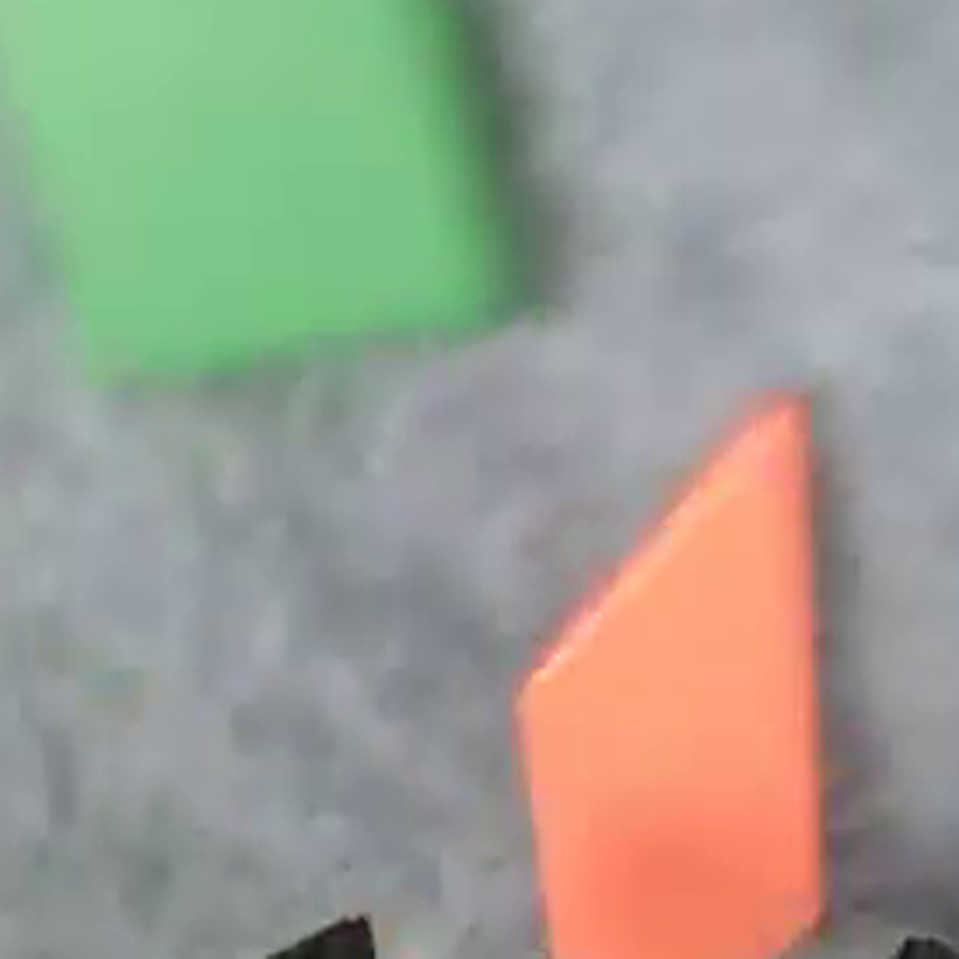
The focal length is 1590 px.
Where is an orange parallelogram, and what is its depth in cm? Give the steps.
Pixel: (666, 715)
Edge pixels: (527, 763), (821, 753)
Size in pixels = √((821 − 527)² + (763 − 753)²) = 294 px
Actual size ≈ 2.7 cm
Distance = focal length × actual size / size in pixels = 1590 × 2.7 / 294 = 14.6 cm
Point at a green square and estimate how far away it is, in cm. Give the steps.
Pixel: (232, 68)
Edge pixels: (27, 174), (470, 73)
Size in pixels = √((470 − 27)² + (174 − 73)²) = 454 px
Actual size ≈ 3.7 cm
Distance = focal length × actual size / size in pixels = 1590 × 3.7 / 454 = 13.0 cm
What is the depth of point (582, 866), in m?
0.154
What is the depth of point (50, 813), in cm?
17.4
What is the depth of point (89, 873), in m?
0.177
